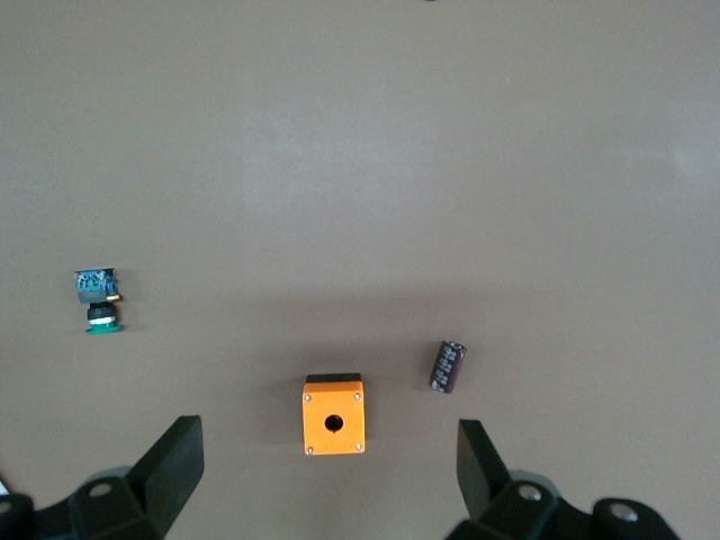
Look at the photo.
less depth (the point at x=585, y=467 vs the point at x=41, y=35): The point at x=41, y=35.
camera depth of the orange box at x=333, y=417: 53.3 centimetres.
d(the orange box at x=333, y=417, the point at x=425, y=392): 13.0 centimetres.
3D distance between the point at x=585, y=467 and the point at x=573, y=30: 57.9 centimetres.
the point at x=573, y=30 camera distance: 52.9 centimetres.
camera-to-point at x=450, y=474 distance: 59.7 centimetres.
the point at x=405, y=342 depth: 57.0 centimetres.
